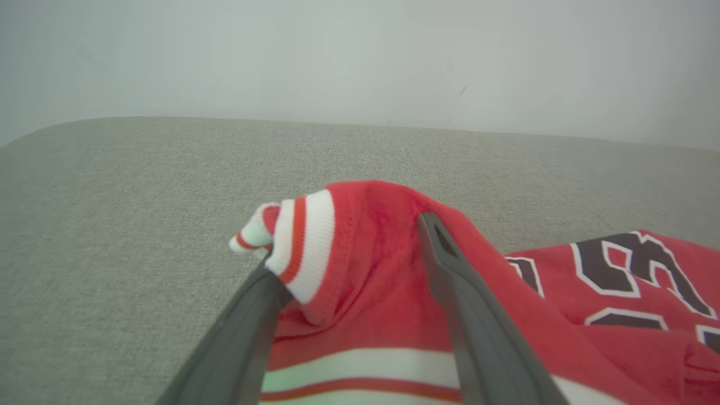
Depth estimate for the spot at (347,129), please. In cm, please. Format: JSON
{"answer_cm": 29.9}

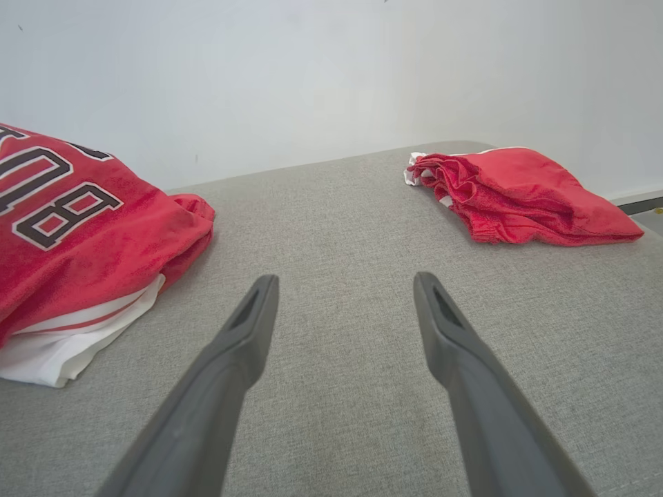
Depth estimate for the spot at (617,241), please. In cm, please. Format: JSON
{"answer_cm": 25.5}

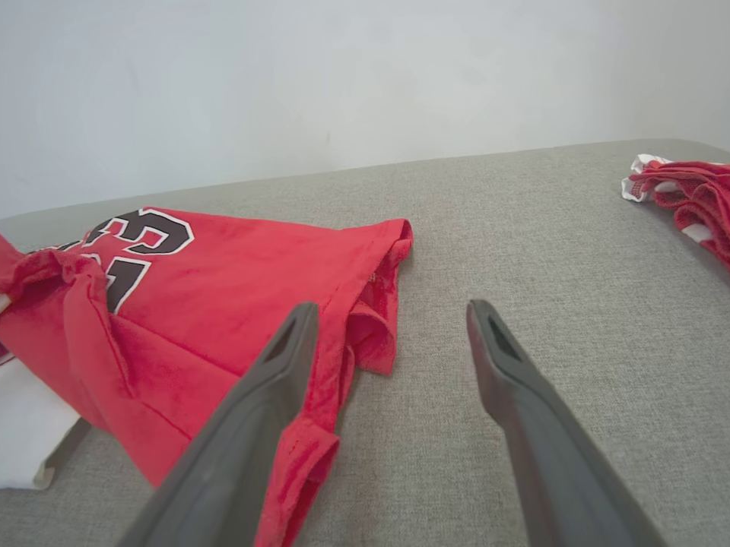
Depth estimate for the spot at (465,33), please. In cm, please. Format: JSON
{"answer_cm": 50.2}

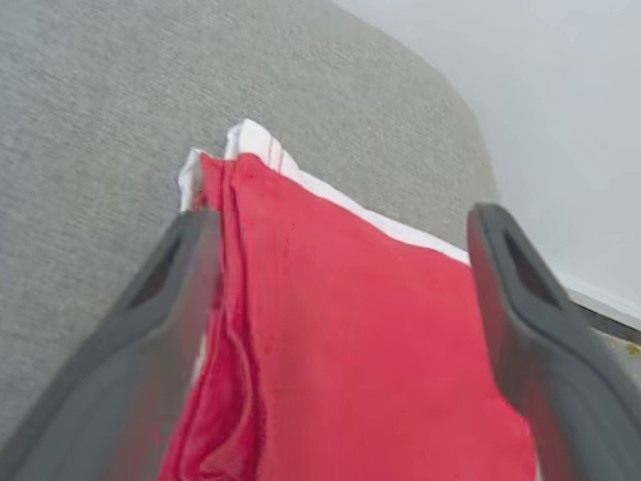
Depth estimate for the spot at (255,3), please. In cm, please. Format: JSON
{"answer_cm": 30.4}

